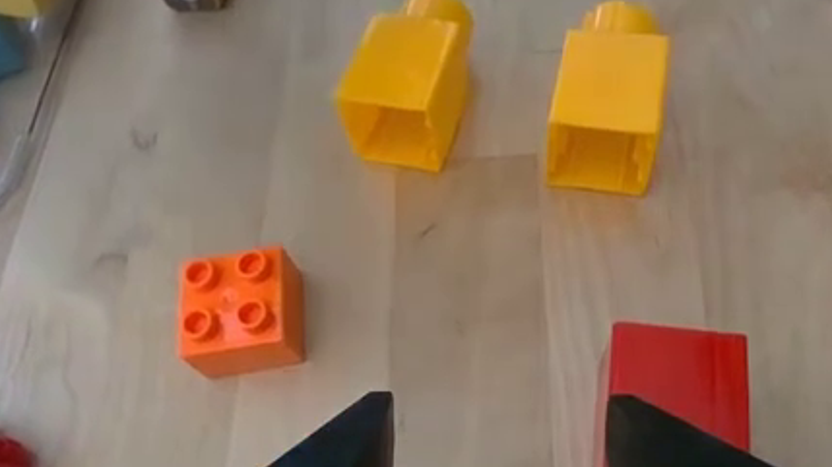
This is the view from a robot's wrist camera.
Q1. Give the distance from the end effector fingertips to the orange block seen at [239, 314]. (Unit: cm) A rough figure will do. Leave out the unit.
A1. 10

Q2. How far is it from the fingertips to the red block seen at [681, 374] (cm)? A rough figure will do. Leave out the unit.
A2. 6

